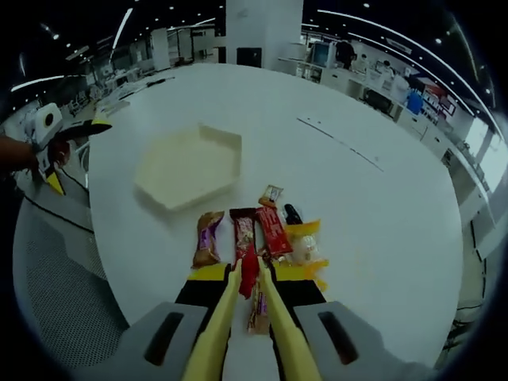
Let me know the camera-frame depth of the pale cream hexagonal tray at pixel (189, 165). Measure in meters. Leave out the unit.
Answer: 0.306
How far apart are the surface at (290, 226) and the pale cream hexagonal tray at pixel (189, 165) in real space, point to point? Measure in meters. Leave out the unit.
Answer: 0.217
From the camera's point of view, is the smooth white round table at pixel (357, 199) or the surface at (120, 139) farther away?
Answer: surface at (120, 139)
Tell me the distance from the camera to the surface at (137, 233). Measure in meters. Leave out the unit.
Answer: 0.215
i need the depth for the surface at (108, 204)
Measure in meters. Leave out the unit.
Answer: 0.243
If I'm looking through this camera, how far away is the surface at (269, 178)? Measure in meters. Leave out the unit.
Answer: 0.296
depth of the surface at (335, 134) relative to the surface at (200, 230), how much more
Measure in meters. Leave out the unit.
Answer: 0.207
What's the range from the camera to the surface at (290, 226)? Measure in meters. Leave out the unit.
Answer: 0.215
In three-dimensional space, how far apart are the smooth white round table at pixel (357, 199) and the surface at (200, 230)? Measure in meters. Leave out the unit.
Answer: 0.279
